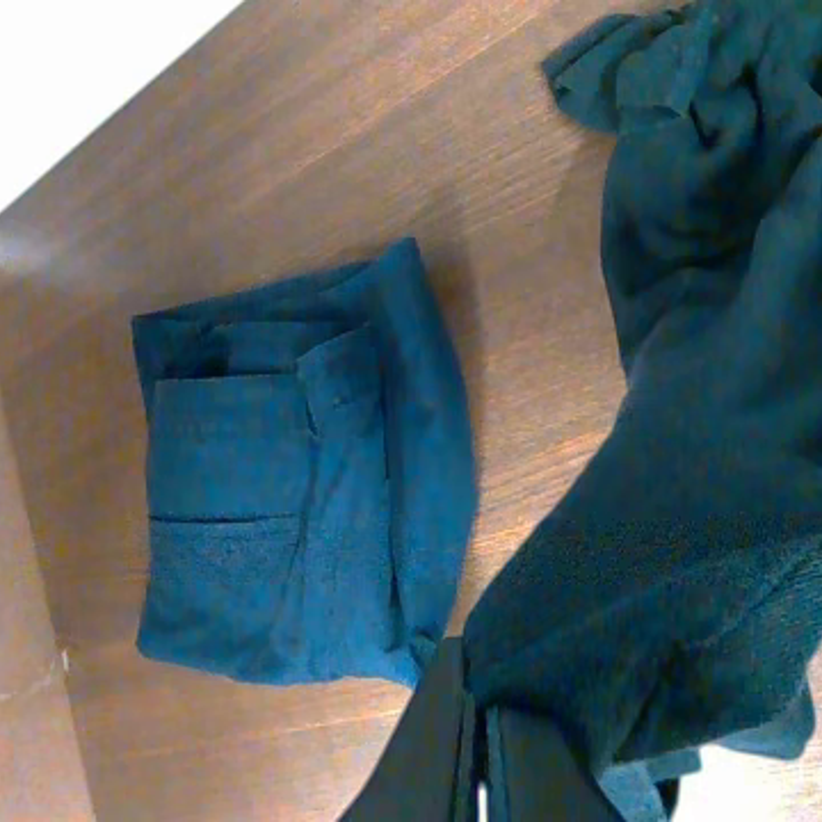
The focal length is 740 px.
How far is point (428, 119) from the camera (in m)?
0.470
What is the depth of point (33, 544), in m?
0.682
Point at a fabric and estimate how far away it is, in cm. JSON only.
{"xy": [313, 498], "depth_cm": 44.7}
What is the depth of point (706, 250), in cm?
36.5
